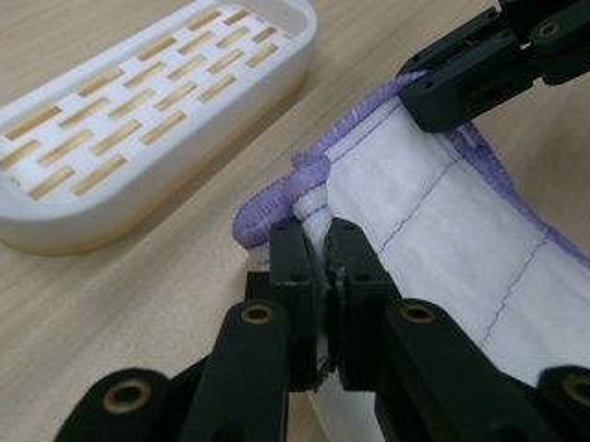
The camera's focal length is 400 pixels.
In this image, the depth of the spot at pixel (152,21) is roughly 204 millimeters.
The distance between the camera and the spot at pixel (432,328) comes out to 66 millimeters.
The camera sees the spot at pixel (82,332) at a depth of 121 millimeters.
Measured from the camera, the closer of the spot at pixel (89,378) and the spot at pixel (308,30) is the spot at pixel (89,378).
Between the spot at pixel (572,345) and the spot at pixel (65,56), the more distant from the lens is the spot at pixel (65,56).
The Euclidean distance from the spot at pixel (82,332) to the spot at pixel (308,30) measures 153 millimeters.
